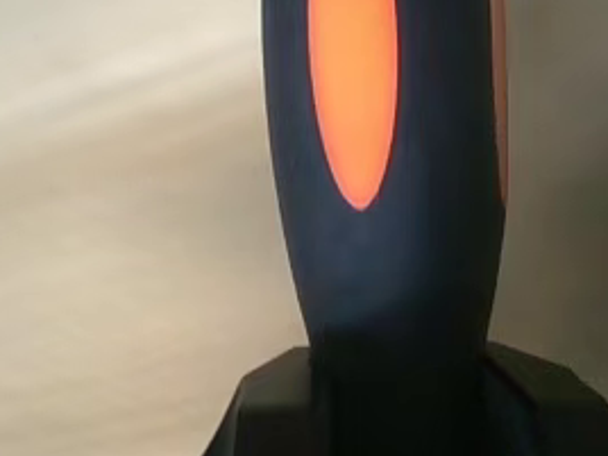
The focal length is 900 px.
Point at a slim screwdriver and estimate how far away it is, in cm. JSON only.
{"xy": [382, 128], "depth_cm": 8.2}
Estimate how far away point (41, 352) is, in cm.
15.6
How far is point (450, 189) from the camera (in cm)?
8.3
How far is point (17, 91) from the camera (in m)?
0.168
